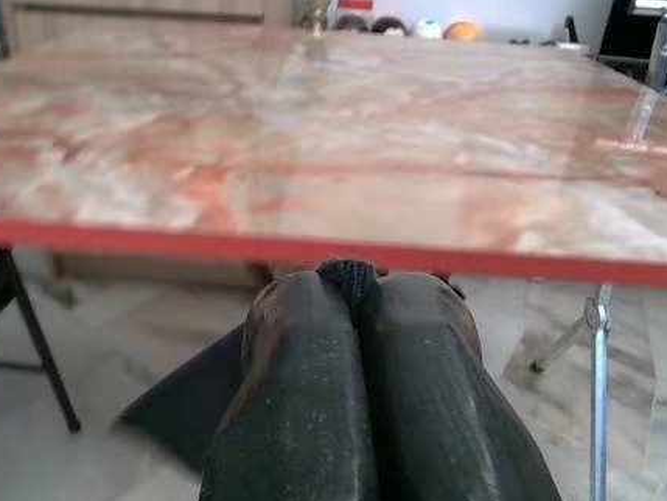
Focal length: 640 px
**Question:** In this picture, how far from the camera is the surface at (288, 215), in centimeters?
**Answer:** 42.7

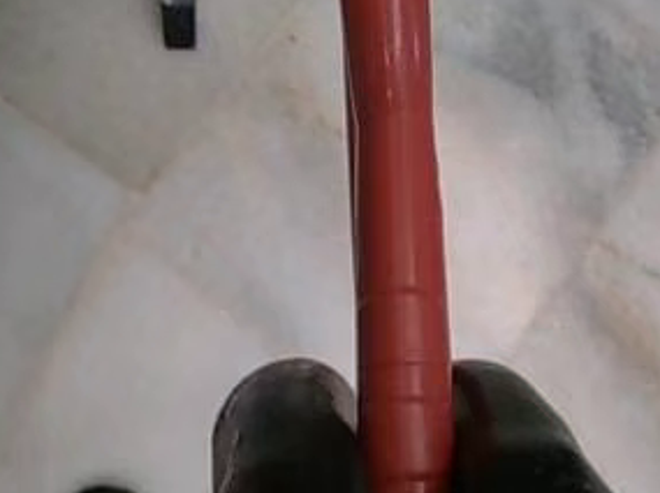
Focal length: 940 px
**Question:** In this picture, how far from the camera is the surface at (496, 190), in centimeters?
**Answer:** 67.8

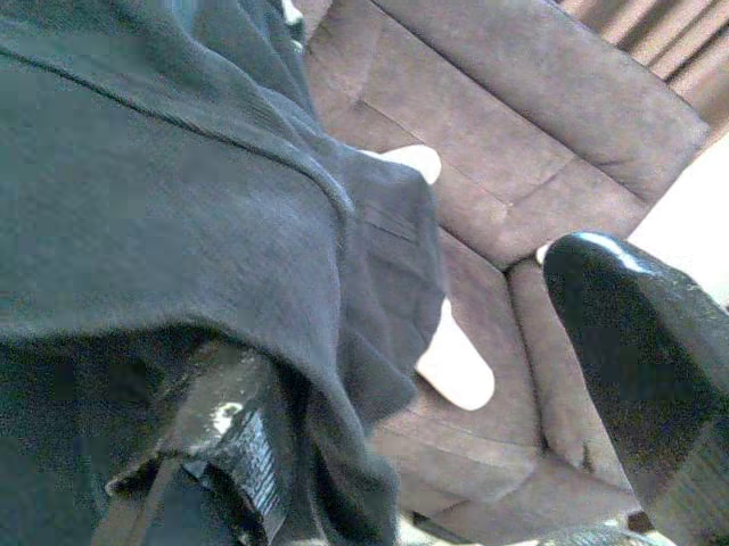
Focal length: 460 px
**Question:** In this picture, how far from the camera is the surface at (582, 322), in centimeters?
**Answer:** 8.8

